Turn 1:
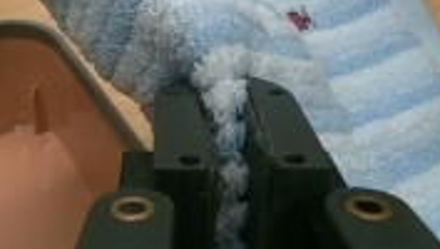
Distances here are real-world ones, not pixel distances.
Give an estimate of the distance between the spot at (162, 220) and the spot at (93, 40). about 3 in
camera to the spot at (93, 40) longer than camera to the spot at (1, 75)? nope
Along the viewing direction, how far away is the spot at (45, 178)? about 14 in
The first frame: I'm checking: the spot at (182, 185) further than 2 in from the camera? yep
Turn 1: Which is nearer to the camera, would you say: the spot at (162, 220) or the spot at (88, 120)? the spot at (162, 220)
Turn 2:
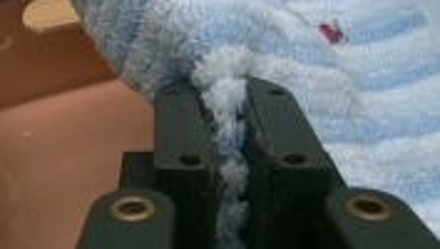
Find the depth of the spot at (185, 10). about 4 in
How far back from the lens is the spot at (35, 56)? about 12 in
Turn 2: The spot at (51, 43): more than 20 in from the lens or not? nope
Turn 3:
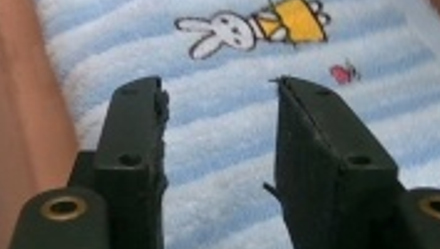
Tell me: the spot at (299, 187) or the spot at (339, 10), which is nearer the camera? the spot at (299, 187)
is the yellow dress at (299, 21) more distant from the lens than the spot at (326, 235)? yep
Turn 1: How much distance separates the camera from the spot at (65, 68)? about 12 in
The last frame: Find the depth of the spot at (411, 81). about 8 in
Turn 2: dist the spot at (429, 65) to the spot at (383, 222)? about 5 in
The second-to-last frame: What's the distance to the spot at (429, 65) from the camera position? about 7 in
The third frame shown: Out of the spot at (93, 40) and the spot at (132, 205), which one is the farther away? the spot at (93, 40)
